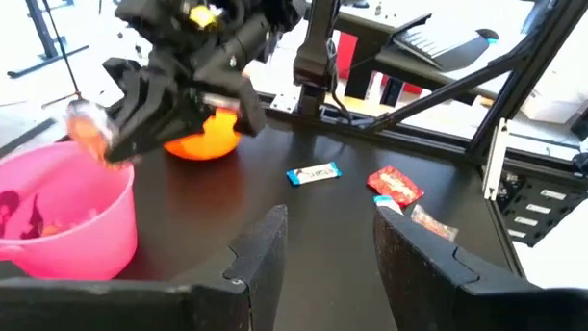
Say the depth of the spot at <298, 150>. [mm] That's 602 mm.
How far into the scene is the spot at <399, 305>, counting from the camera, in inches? Its depth is about 3.3 in.
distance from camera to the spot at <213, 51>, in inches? Its depth is about 10.8 in.
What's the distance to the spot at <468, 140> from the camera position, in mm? It's about 674 mm away.
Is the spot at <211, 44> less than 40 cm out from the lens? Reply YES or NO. YES
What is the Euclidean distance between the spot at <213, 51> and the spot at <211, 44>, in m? The distance is about 0.007 m.
